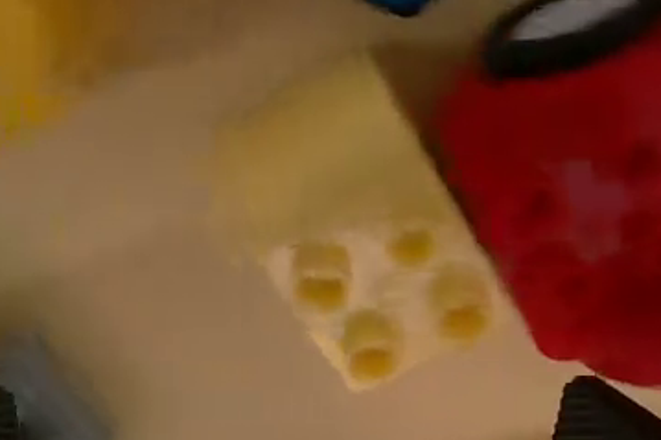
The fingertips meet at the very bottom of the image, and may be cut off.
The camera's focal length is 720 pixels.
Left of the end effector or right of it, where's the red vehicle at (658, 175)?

Right

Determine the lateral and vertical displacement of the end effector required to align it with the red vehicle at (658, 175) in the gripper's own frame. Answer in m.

Right: 0.05 metres, then up: 0.03 metres

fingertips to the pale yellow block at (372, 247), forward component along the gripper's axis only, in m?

Approximately 0.03 metres

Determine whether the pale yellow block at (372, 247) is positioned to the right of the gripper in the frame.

Yes

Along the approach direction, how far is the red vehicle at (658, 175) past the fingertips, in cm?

Approximately 2 centimetres

